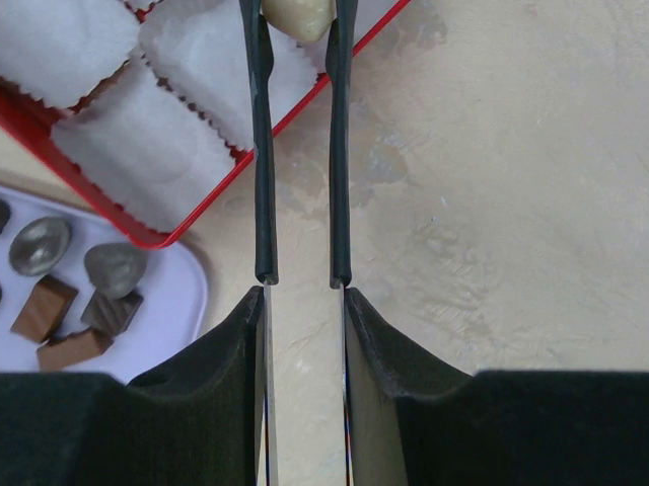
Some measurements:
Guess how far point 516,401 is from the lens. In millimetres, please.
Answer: I'd say 33 millimetres.
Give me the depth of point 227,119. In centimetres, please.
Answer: Roughly 23.5 centimetres.
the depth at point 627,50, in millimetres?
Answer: The depth is 289 millimetres.
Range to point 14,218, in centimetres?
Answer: 24.0 centimetres from the camera.
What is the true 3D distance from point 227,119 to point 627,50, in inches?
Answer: Estimated: 10.2 inches.
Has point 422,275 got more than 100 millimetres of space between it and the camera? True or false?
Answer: True
